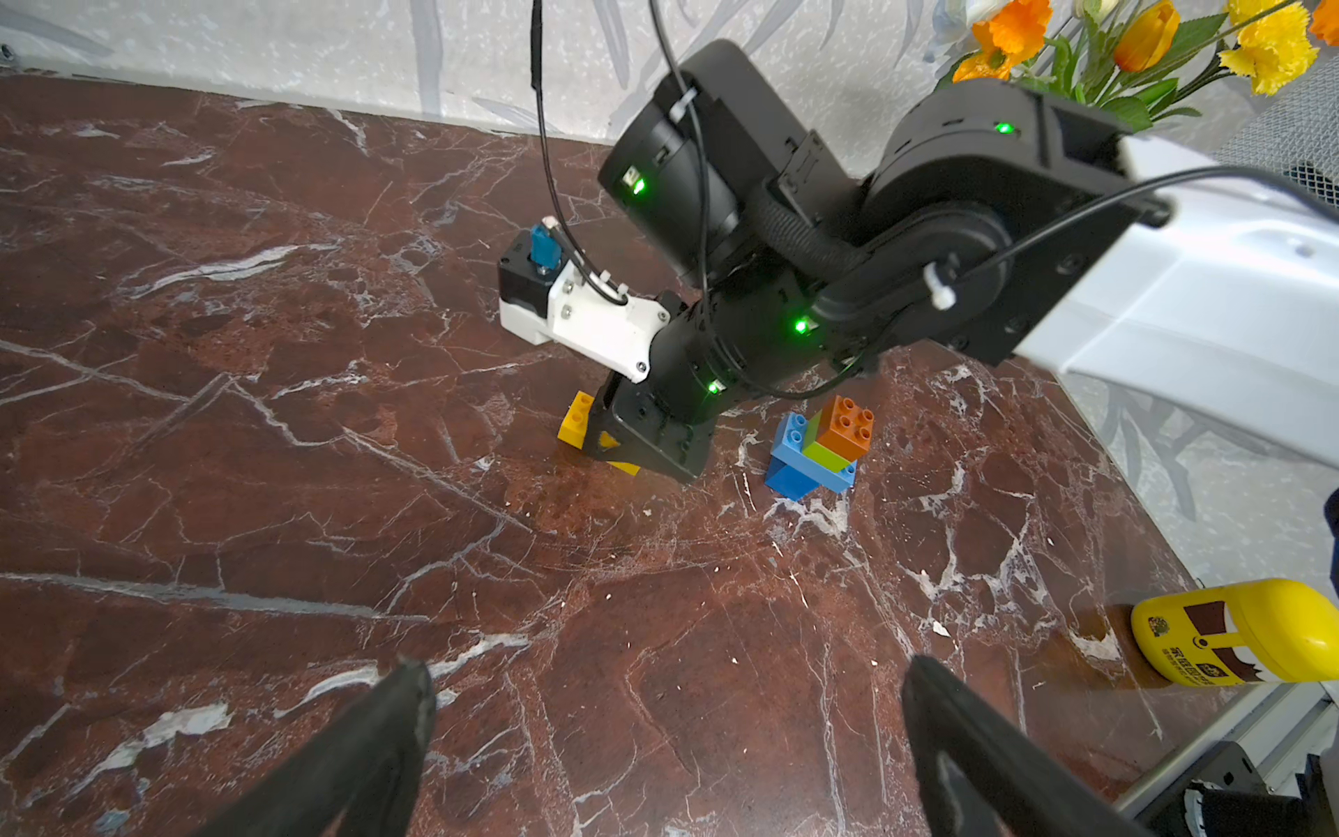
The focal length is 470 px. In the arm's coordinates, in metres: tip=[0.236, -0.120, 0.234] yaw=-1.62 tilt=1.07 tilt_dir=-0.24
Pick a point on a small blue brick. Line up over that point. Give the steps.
Small blue brick: at (788, 448)
Going straight down, the gripper lands at: (541, 714)
Error right in the picture ≈ 0.157 m
Error up in the picture ≈ 0.165 m
Picture right, in the arm's axes = (cos(yaw), sin(yaw)) = (cos(-1.62), sin(-1.62)) = (-0.049, -0.999)
Picture up, in the arm's axes = (-sin(yaw), cos(yaw)) = (0.999, -0.049)
Move = error right × picture right + error up × picture up = 0.157 × (-0.049, -0.999) + 0.165 × (0.999, -0.049) = (0.157, -0.165) m
Goal = tip + move = (0.236, -0.120) + (0.157, -0.165) = (0.393, -0.285) m
Length of the move = √(0.157² + (-0.165)²) = 0.228 m
Already lined up (within 0.02 m)? 0.228 ≥ 0.02, so no
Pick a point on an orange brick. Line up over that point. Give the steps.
Orange brick: at (844, 423)
Going straight down, the gripper lands at: (541, 714)
Error right in the picture ≈ 0.177 m
Error up in the picture ≈ 0.166 m
Picture right, in the arm's axes = (cos(yaw), sin(yaw)) = (cos(-1.62), sin(-1.62)) = (-0.049, -0.999)
Picture up, in the arm's axes = (-sin(yaw), cos(yaw)) = (0.999, -0.049)
Move = error right × picture right + error up × picture up = 0.177 × (-0.049, -0.999) + 0.166 × (0.999, -0.049) = (0.157, -0.185) m
Goal = tip + move = (0.236, -0.120) + (0.157, -0.185) = (0.393, -0.305) m
Length of the move = √(0.157² + (-0.185)²) = 0.243 m
Already lined up (within 0.02 m)? 0.243 ≥ 0.02, so no
